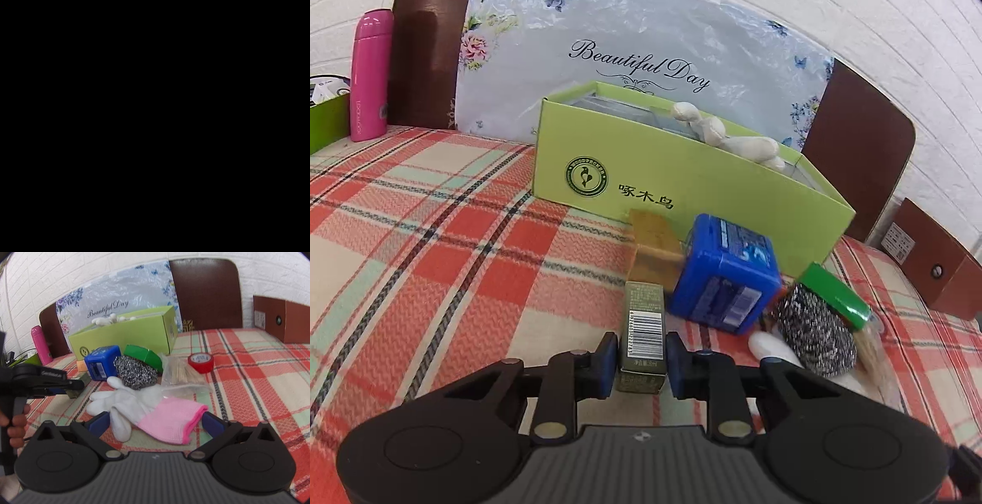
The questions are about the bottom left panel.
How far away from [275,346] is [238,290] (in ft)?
0.732

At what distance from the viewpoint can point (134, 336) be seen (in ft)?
0.971

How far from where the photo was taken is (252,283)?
323mm

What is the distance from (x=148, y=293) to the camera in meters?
0.397

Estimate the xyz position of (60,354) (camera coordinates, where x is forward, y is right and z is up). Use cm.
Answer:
(58.1, -45.7, 11.2)

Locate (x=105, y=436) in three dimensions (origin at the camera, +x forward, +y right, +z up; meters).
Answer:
(0.153, -0.059, -0.071)

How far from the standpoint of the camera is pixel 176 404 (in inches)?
6.80

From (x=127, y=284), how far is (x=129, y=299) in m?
0.057

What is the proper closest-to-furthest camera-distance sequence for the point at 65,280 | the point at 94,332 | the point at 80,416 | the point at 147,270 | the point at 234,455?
the point at 234,455 → the point at 80,416 → the point at 94,332 → the point at 147,270 → the point at 65,280

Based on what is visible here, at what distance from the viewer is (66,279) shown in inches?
15.96

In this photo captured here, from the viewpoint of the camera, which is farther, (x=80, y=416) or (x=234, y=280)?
(x=234, y=280)

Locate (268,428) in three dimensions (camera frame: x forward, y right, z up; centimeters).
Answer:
(6.6, 7.2, -3.3)

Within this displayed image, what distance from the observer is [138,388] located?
0.699 ft

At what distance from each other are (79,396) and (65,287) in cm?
51.1

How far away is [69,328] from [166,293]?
41.4 centimetres

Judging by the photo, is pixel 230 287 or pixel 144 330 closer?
pixel 144 330

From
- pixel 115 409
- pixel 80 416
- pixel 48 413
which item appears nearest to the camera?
pixel 115 409

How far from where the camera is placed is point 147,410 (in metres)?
0.167

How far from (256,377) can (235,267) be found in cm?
37.2

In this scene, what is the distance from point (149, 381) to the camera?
0.207 meters

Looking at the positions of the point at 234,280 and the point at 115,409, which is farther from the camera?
the point at 234,280

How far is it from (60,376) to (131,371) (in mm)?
103

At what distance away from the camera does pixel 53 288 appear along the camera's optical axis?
0.427 meters
